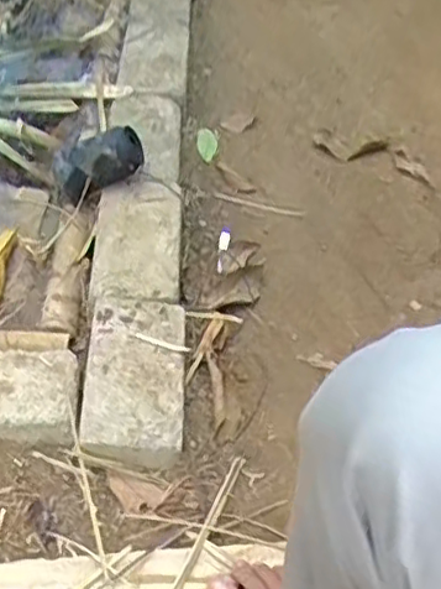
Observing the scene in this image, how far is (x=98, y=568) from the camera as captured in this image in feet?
2.371

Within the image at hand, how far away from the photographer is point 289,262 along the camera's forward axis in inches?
43.42

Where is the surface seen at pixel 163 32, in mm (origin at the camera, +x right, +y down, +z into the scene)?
(-105, -473, 1460)

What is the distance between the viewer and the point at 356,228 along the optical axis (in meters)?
1.166

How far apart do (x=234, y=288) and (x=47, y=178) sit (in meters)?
0.349

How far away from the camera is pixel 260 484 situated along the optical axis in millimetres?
813

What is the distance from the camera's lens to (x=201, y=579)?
72.6 cm

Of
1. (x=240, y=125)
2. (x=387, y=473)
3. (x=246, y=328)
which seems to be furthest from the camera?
(x=240, y=125)

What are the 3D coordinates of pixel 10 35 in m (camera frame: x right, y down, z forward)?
(-0.422, -0.516, 1.588)

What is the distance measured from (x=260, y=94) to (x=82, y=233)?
56.9cm

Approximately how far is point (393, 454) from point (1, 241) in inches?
29.98

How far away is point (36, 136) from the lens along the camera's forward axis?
1229mm

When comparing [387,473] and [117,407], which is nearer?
[387,473]

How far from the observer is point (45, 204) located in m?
1.081

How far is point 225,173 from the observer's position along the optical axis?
1.257 meters

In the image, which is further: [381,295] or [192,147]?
[192,147]

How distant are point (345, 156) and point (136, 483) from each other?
2.482 feet

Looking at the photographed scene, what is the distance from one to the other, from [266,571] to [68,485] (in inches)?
8.75

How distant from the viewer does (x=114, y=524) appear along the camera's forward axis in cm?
76.2

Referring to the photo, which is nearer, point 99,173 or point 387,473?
point 387,473

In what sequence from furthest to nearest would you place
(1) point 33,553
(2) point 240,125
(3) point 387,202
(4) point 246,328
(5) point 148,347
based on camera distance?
(2) point 240,125 > (3) point 387,202 > (4) point 246,328 > (5) point 148,347 > (1) point 33,553

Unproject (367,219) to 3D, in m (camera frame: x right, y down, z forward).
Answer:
(0.217, -0.109, 1.179)

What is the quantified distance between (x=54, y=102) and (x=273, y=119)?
0.378 m
